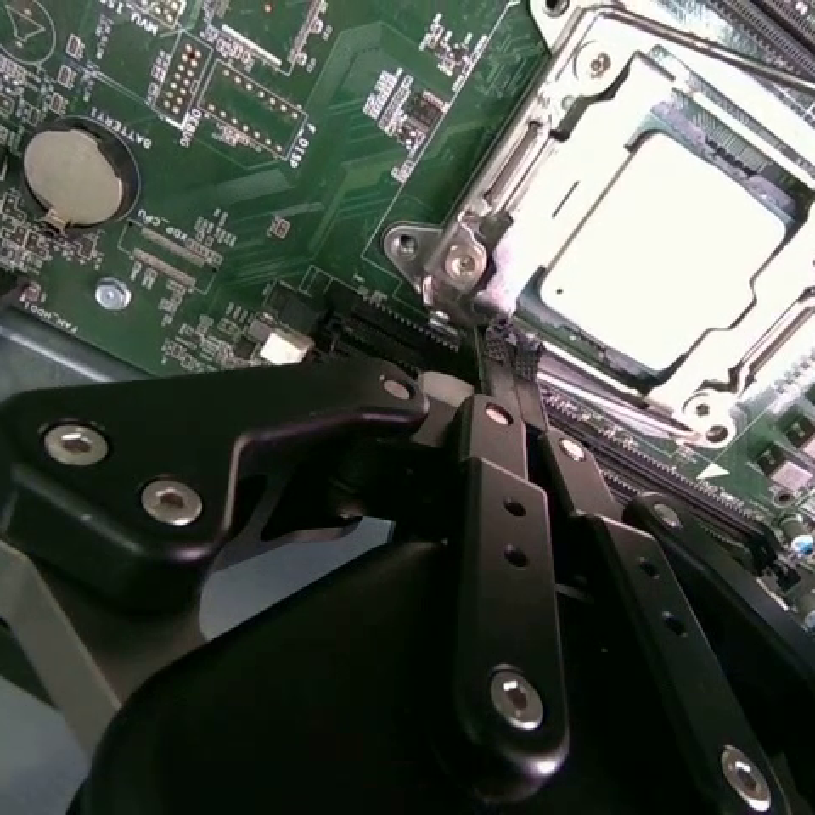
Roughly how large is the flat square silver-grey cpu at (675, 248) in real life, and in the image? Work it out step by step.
Actual span ≈ 4.2 cm
Opposite edges: (608, 343), (726, 177)
Span in the image = √((726 − 608)² + (343 − 177)²) = 204 px
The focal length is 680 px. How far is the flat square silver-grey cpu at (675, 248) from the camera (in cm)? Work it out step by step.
Depth = focal length × actual span / span in the image = 680 × 4.2 / 204 = 14.0 cm
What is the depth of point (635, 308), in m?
0.149
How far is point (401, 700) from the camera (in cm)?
6.9
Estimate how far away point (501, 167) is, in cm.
13.6
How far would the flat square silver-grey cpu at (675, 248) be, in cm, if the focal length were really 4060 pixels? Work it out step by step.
Depth = focal length × actual span / span in the image = 4060 × 4.2 / 204 = 83.6 cm
